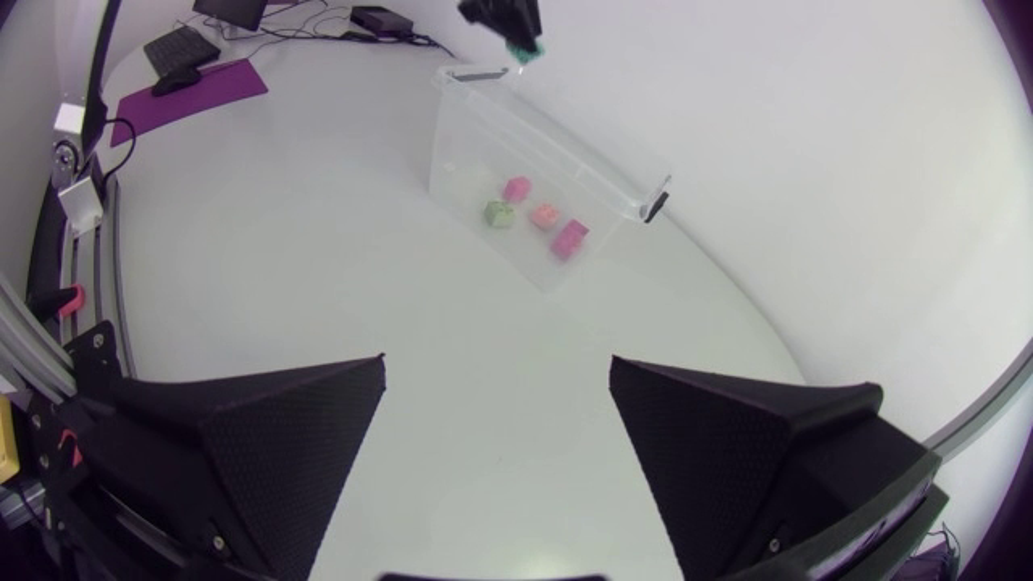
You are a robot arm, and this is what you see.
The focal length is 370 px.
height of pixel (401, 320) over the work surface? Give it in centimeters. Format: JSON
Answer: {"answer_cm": 0.0}
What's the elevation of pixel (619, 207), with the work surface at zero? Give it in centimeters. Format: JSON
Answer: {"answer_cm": 16.0}
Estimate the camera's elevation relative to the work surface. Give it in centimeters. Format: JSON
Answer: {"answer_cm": 32.5}
